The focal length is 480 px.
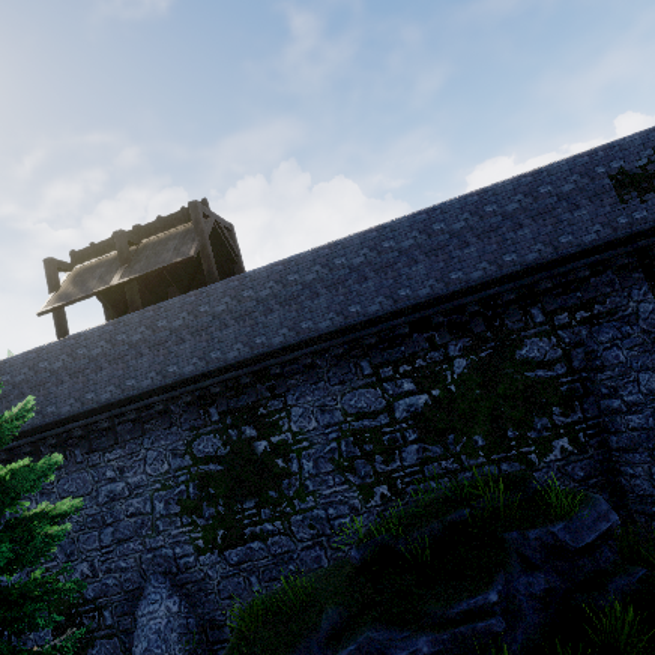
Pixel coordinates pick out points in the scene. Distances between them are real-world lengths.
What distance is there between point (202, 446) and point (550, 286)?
37.0ft

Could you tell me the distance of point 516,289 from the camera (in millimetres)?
13111

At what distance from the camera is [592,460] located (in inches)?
500

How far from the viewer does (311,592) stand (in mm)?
10132

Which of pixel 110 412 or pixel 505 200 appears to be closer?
pixel 505 200

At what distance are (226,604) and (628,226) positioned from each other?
1548 centimetres

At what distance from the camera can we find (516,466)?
13111 millimetres

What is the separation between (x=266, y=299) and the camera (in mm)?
14554

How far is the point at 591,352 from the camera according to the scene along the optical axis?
41.6 ft

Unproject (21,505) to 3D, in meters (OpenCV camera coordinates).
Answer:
(-5.57, 3.21, 9.04)

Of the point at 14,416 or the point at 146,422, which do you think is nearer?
the point at 14,416

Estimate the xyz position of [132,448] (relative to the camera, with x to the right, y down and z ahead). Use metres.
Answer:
(-6.24, 3.83, 15.78)

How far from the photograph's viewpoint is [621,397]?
39.3 ft

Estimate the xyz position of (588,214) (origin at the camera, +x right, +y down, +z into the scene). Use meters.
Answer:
(6.97, -3.06, 12.62)

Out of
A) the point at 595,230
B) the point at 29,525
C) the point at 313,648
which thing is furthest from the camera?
the point at 595,230

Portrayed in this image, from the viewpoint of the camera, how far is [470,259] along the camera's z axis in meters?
13.2

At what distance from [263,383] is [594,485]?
944cm

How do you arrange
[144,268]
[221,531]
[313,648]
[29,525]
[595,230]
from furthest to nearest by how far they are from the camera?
[144,268] > [221,531] > [595,230] > [29,525] > [313,648]

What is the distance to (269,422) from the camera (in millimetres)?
14781

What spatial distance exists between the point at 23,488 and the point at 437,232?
11.2 metres

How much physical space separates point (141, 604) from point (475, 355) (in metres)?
12.1

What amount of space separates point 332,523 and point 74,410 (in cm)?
897
